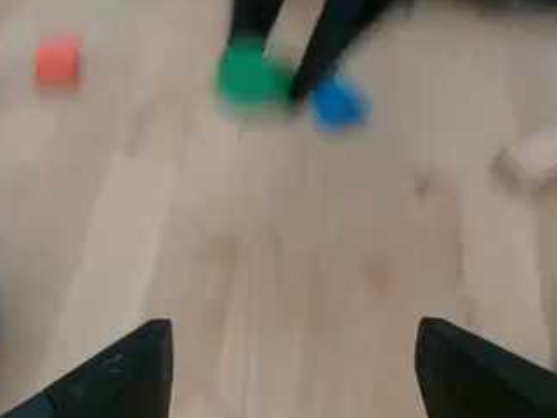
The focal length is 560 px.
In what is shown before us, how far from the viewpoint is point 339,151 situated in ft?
1.32

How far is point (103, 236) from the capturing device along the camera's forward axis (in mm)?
343

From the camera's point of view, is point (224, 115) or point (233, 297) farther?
point (224, 115)

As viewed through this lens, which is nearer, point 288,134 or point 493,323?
point 493,323

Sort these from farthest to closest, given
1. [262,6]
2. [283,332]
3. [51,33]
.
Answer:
[51,33], [283,332], [262,6]

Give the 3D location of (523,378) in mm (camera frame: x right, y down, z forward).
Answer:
(34, 24, 78)

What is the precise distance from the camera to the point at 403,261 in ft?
1.16

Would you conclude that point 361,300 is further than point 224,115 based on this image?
No

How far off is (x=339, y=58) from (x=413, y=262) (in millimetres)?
141

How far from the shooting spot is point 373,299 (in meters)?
0.34

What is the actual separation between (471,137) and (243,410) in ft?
0.85

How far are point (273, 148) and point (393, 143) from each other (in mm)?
86

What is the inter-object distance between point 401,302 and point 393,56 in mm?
223

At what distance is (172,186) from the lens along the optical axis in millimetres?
371

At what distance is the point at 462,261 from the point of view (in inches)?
14.08

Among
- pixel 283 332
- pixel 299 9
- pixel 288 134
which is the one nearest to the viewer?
pixel 283 332

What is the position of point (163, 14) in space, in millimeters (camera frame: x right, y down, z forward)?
(-96, -161, 478)

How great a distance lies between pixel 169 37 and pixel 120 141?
11.7 centimetres

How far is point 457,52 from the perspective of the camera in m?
0.48

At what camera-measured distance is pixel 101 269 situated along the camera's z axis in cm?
32.9

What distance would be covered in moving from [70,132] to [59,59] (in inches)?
2.41

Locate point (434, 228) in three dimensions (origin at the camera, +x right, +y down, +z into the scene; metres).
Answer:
(0.100, 0.013, 0.371)

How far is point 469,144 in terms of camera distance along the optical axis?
1.373ft
